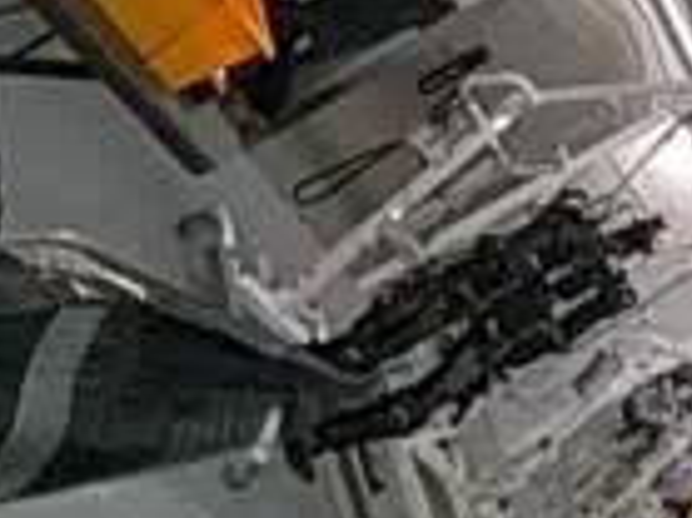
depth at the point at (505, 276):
10.8 ft.
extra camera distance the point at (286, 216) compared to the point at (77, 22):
11.2 ft.
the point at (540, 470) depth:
17.5 ft.
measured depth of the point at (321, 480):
12.1 ft.
